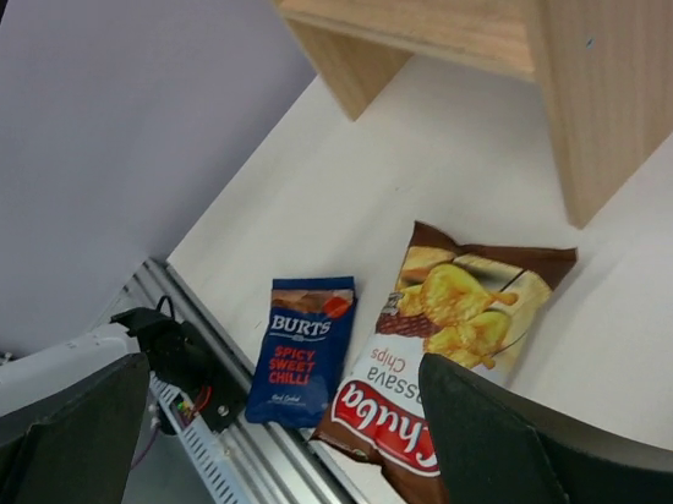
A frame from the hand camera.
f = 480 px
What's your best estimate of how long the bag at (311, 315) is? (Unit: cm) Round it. At its longest, the bag at (311, 315) measures roughly 19 centimetres.
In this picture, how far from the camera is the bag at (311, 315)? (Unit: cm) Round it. Looking through the camera, the bag at (311, 315) is about 61 centimetres away.
